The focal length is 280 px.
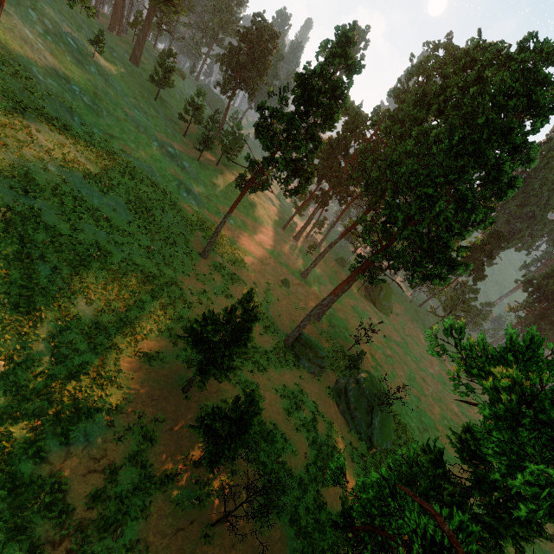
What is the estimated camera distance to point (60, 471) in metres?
11.9

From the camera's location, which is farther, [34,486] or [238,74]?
[238,74]

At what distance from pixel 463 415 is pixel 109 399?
51.0 m

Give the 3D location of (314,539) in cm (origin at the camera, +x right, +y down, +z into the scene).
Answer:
(226, 1574, 1659)

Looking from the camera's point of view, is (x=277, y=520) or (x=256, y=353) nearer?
(x=277, y=520)

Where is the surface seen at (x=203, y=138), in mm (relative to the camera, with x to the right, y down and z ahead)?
(-12089, -22819, 45781)

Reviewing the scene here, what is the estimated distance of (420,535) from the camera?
542 centimetres

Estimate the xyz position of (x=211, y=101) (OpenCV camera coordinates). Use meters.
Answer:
(-18.02, -48.33, 76.38)

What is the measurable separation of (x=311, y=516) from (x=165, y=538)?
9.67 meters

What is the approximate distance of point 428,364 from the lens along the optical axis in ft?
173

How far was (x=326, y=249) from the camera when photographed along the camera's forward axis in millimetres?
44531

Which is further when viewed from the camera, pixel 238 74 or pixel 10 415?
pixel 238 74

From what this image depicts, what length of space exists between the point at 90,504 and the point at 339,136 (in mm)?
55387

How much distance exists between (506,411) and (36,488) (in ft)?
52.5

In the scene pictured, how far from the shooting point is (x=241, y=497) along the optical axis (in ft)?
49.8

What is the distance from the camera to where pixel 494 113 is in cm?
2023

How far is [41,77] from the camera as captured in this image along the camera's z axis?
27.1 metres

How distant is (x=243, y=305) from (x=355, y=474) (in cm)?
1898

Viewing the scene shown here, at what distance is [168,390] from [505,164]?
27.0 meters

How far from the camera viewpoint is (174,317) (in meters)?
23.5

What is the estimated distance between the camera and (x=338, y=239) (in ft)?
143

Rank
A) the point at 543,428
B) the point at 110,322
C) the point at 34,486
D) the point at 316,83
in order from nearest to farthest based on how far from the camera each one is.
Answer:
the point at 543,428
the point at 34,486
the point at 110,322
the point at 316,83

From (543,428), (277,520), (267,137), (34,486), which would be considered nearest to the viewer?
(543,428)
